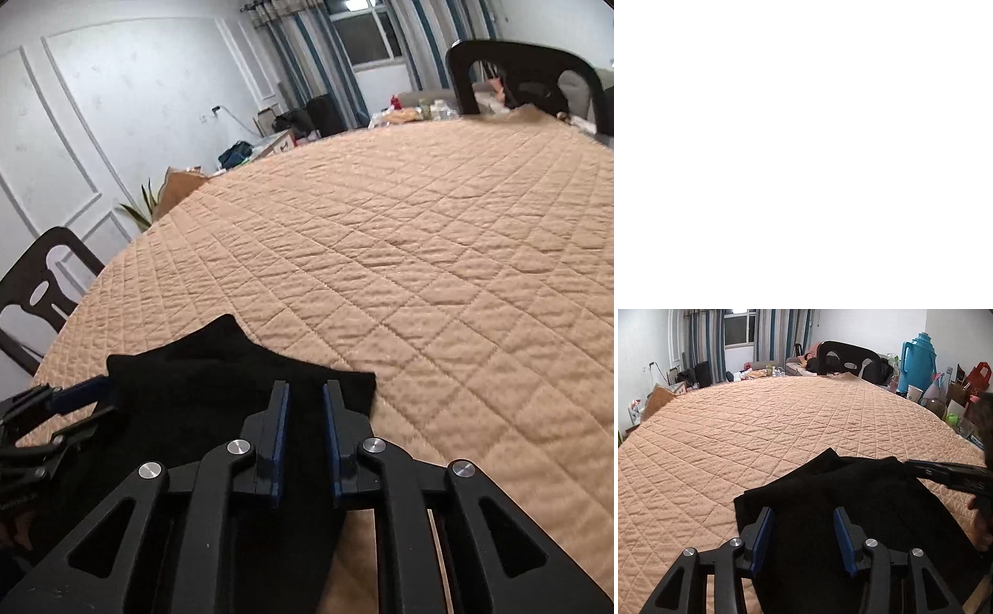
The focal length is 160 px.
### Is distance camera to the pants at (856, 498) smaller than 0.1 metres? Reply YES or NO.
NO

### In the actual world, the spot at pixel (670, 508) is how far from the pants at (856, 498)? Give it in m.
0.192 metres

### Please compute the straight-line distance between the spot at pixel (803, 414) and the spot at pixel (777, 373). Give it in m.
1.586 metres

### Okay, the spot at pixel (713, 373) versus the spot at pixel (852, 480): which one's closer to the camera?
the spot at pixel (852, 480)

